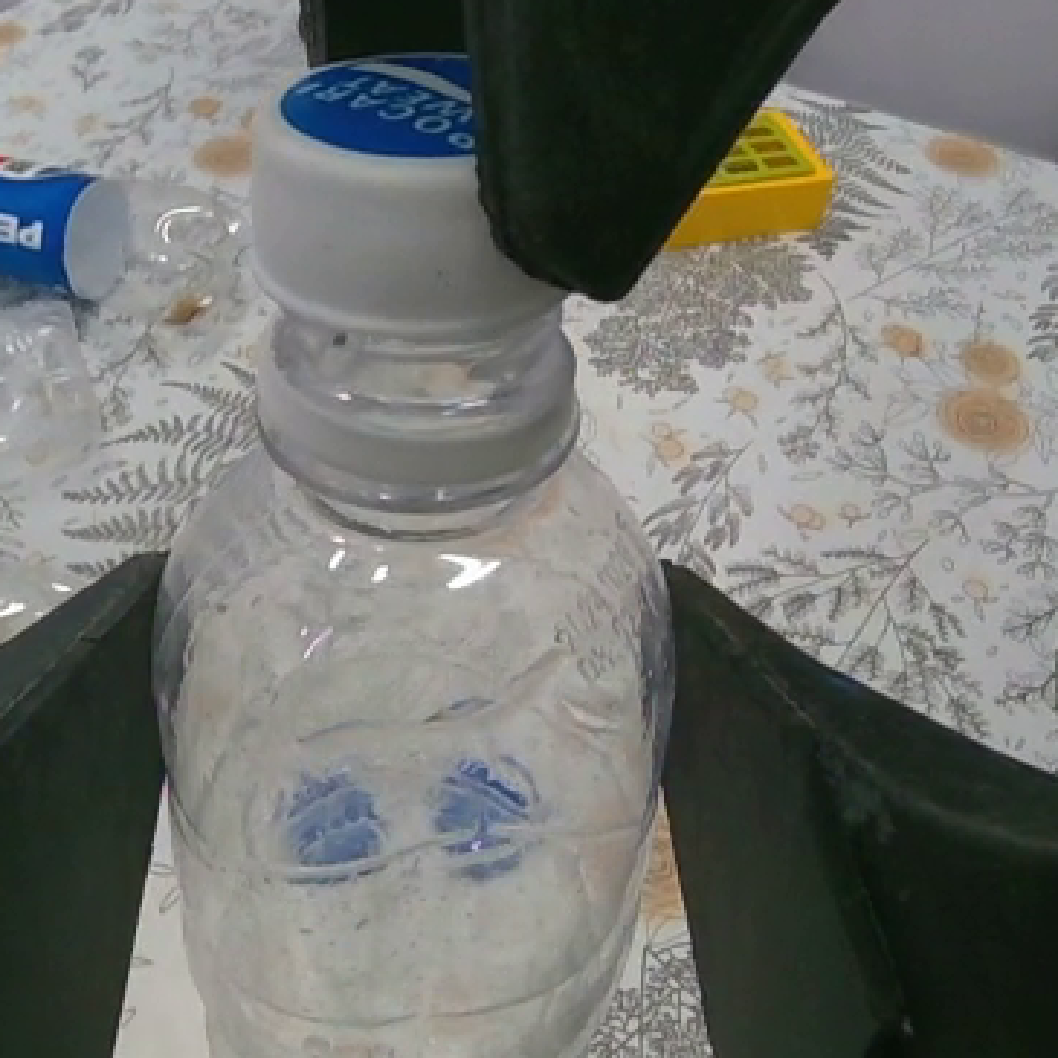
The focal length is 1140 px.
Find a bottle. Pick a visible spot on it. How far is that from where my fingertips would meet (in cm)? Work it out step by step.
Where the fingertips would meet: pixel (416, 586), depth ~ 14.9 cm
Bottle: pixel (413, 653), depth ~ 10.9 cm
Ahead = object depth - fingertip depth = 10.9 - 14.9 = -4.0 cm
Right of the fingertips ~ 0.0 cm
Down from the fingertips ~ 0.2 cm
Straight-line distance = sqrt(ahead**2 + right**2 + down**2) = sqrt((-4.0)**2 + 0.0**2 + 0.2**2) = 4.0 cm
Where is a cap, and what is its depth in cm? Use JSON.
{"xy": [375, 247], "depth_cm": 9.0}
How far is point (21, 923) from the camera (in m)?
0.09
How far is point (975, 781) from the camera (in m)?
0.08
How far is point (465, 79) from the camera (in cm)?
10.3
